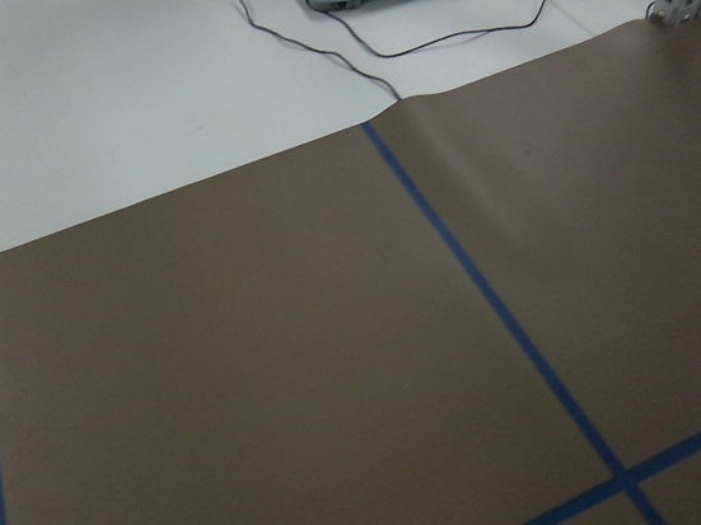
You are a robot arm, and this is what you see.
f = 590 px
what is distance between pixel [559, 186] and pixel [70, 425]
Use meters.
0.456 m
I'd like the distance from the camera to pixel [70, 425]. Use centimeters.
44.5 cm
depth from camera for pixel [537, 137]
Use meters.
0.577 m
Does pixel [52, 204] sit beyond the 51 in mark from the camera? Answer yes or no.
no
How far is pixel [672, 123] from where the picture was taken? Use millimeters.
577 mm
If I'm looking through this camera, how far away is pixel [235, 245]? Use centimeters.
52.8 cm
